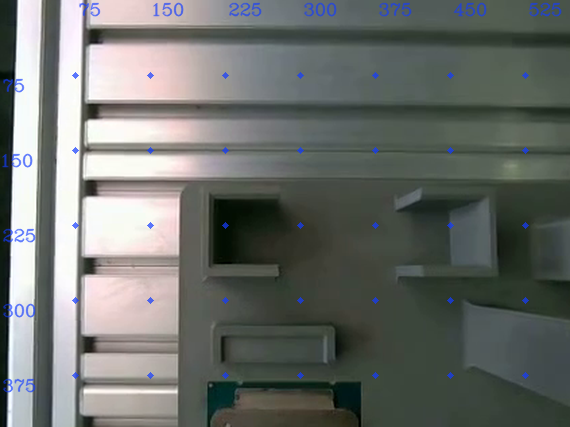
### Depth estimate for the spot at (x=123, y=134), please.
10.8 in.

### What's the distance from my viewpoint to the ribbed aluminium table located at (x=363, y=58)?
11.2 in.

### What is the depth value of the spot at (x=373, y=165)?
11.0 in.

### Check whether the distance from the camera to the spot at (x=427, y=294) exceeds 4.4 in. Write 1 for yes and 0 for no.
1

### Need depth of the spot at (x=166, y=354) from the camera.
10.4 in.

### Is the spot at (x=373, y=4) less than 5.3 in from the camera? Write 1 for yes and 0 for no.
0

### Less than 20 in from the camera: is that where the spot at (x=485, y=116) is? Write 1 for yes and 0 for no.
1

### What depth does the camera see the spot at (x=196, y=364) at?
10.1 in.

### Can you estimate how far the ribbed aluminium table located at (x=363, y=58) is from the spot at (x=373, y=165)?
2.2 in.

